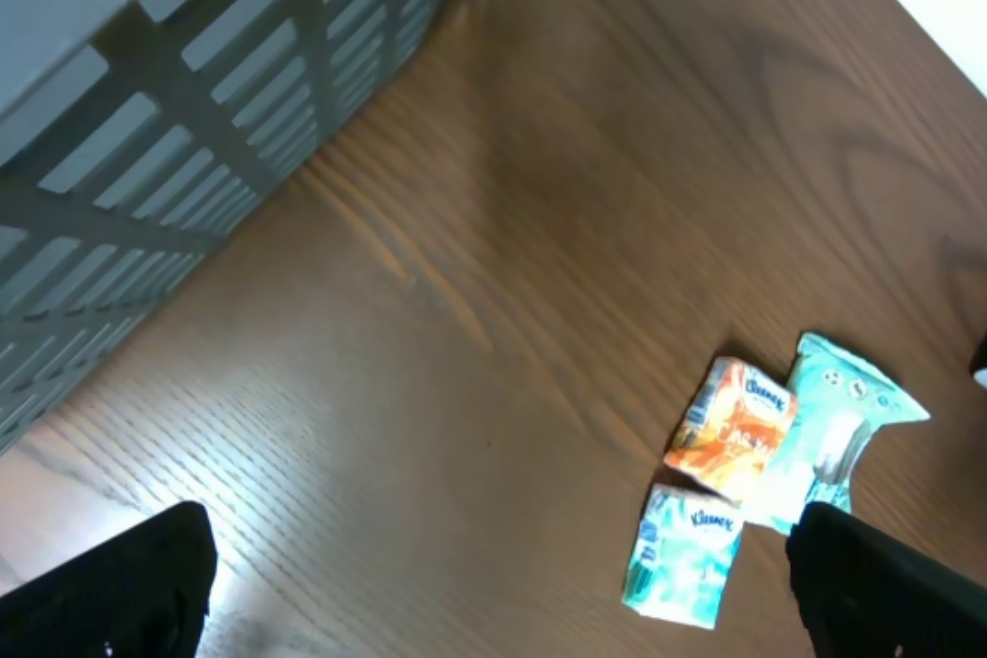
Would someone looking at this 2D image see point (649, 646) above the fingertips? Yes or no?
No.
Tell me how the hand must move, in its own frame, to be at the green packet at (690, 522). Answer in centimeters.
right 11.0; down 17.6; forward 18.4
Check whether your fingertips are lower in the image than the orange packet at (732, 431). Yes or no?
Yes.
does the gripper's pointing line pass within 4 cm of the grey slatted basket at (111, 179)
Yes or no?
No.
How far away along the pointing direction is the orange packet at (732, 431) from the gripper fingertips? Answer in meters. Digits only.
0.210
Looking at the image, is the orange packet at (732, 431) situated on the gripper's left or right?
right
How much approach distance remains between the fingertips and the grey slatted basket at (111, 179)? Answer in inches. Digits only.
2.9
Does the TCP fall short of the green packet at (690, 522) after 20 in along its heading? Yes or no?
No.
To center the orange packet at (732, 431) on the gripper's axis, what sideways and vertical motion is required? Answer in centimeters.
right 13.5; down 13.1
